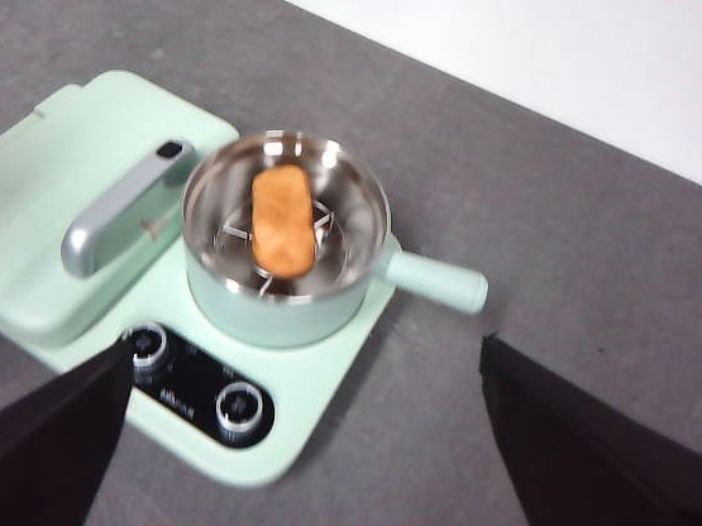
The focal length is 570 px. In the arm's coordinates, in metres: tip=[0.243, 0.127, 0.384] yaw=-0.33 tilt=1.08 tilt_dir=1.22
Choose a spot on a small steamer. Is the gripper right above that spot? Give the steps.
Small steamer: at (333, 220)
Where the gripper would land: below the image
Offset right in the image ≈ 0.035 m
Offset up in the image ≈ 0.253 m
Image right, in the arm's axes = (cos(yaw), sin(yaw)) = (cos(-0.33), sin(-0.33)) = (0.946, -0.324)
Image up, in the arm's axes = (-sin(yaw), cos(yaw)) = (0.324, 0.946)
Move = offset right × image right + offset up × image up = 0.035 × (0.946, -0.324) + 0.253 × (0.324, 0.946) = (0.115, 0.228) m
Goal = tip + move = (0.243, 0.127) + (0.115, 0.228) = (0.358, 0.355) m
Length of the move = √(0.115² + 0.228²) = 0.255 m
Lined up (within 0.02 m)? 0.255 ≥ 0.02, so no
